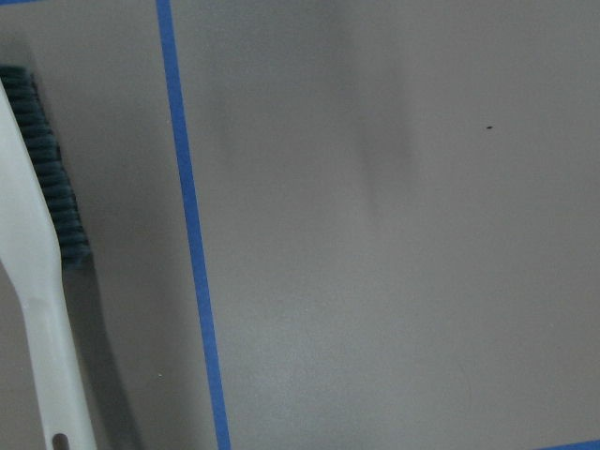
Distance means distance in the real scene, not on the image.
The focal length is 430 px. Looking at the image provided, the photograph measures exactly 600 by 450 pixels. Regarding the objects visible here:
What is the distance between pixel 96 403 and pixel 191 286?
0.386ft

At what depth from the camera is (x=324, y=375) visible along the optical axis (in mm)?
340

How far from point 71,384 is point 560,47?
0.414 metres

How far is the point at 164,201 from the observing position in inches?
12.74

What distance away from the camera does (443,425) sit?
13.72 inches

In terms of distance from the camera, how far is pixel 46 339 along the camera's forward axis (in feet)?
0.874

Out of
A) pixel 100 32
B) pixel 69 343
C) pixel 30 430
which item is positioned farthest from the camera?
pixel 30 430

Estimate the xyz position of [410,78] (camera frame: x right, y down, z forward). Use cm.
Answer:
(8.2, -10.9, 32.5)

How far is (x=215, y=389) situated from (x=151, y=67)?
0.247m

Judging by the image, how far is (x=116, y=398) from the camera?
33.4cm

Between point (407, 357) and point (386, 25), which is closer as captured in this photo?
point (386, 25)

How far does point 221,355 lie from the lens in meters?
0.335

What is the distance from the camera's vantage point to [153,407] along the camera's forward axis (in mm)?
335

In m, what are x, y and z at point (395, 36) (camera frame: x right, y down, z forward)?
(0.070, -0.139, 0.322)

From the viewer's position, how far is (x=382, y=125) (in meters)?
0.327

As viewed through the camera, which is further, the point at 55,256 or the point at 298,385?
the point at 298,385

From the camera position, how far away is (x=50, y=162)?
1.018 feet

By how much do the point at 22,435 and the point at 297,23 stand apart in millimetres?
377

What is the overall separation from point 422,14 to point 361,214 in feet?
0.507

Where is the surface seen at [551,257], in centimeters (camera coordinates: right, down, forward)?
(19.7, 2.7, 34.1)

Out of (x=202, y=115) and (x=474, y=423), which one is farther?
(x=474, y=423)

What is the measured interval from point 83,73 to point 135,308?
177mm

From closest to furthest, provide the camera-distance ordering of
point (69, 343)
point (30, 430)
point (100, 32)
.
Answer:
point (69, 343) < point (100, 32) < point (30, 430)
